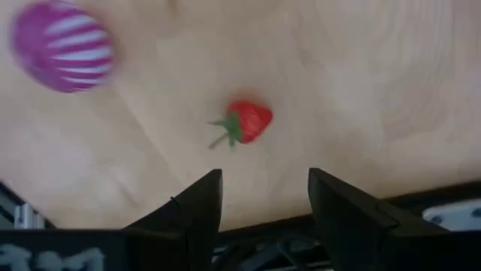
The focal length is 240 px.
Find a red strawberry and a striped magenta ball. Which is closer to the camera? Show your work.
Red strawberry: at (246, 121), depth ~ 17.5 cm
Striped magenta ball: at (62, 46), depth ~ 14.0 cm
Comparison: 14.0 < 17.5
Closer: striped magenta ball
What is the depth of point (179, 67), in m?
0.183
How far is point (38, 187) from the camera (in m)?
0.264
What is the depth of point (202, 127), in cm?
21.0
